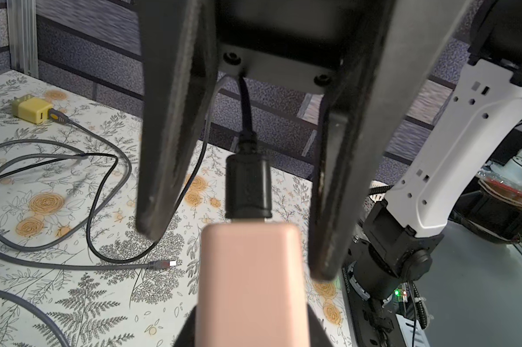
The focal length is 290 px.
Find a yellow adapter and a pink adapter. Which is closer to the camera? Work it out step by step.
Yellow adapter: pixel (30, 111), depth ≈ 49.4 cm
Pink adapter: pixel (252, 298), depth ≈ 6.2 cm
Comparison: 6.2 < 49.4
Closer: pink adapter
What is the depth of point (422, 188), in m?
0.35
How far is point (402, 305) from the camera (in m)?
0.43
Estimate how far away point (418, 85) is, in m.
0.07
